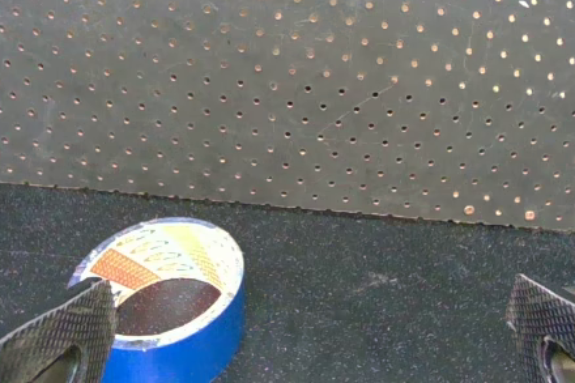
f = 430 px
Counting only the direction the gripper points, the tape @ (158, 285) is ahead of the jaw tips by 13.3 centimetres.
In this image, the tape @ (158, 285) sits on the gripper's left.
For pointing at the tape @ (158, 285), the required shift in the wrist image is down.
